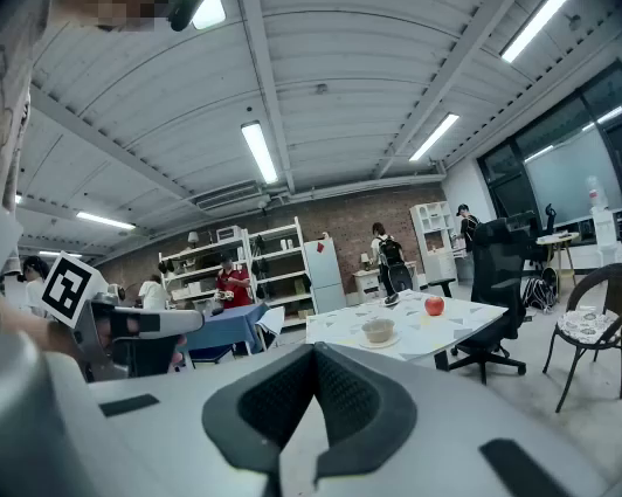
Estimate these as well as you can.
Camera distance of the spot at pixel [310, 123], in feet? Roughly 6.9 ft from the viewpoint.
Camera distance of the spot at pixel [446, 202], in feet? Roughly 11.9 ft from the viewpoint.
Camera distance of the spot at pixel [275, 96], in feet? Roughly 4.7 ft from the viewpoint.
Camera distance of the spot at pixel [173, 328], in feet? Roughly 0.5 ft from the viewpoint.
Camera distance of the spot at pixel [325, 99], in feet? Roughly 5.8 ft from the viewpoint.
